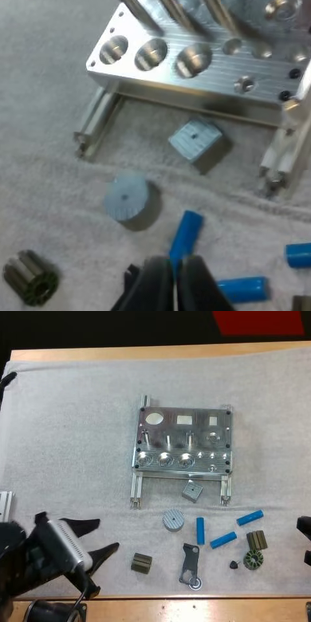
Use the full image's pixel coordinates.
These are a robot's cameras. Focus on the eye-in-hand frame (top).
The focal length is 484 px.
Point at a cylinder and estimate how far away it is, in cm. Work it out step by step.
Pixel: (186, 232)
Edge pixels: (172, 239), (193, 247)
Span in the image = √((193 − 172)² + (247 − 239)²) = 22 px
Physical span ≈ 1.9 cm
Distance = focal length × physical span / span in the image = 484 × 1.9 / 22 = 41.8 cm
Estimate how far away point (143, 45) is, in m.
0.504
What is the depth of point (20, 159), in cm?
59.8
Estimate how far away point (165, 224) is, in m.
0.460
